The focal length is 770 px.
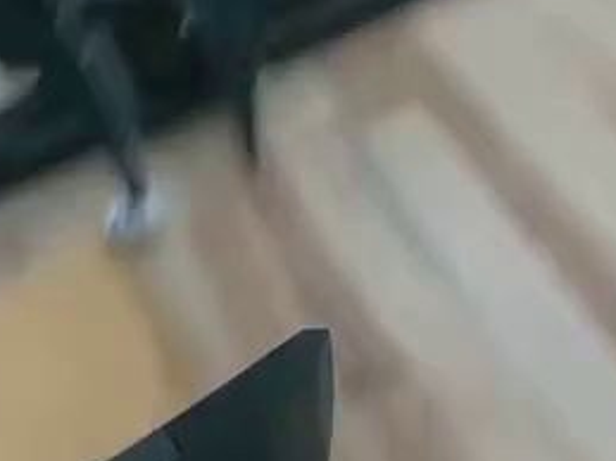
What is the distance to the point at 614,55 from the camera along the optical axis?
19.91 inches

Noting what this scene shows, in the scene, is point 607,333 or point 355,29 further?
point 355,29

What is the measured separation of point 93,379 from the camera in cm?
44.2

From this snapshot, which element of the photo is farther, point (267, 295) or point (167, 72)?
point (167, 72)

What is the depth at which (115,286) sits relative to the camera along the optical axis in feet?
1.56

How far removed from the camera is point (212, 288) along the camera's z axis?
482 mm

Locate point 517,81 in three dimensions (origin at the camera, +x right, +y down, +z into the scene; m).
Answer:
(0.144, -0.102, 0.518)

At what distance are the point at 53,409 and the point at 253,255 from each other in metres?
0.14

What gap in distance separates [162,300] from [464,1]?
0.32 meters

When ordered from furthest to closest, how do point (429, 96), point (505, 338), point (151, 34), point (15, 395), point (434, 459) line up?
point (151, 34) > point (429, 96) > point (15, 395) > point (505, 338) > point (434, 459)

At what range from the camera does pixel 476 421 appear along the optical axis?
0.38m

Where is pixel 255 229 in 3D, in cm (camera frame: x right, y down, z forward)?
(-3.1, -0.1, 50.2)

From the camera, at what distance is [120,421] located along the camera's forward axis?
0.42 m

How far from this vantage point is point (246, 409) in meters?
0.08

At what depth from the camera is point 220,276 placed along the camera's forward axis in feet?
1.59

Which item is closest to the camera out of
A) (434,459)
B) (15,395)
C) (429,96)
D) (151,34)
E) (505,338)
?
(434,459)

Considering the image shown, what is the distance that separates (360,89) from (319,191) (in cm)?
9.8

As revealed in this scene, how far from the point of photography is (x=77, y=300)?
48.1 cm

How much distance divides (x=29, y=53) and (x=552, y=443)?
275mm

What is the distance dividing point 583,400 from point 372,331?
4.73 inches

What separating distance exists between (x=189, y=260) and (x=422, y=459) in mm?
205

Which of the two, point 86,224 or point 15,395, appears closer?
point 15,395

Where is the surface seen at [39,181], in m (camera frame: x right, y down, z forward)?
(-0.192, -0.036, 0.596)
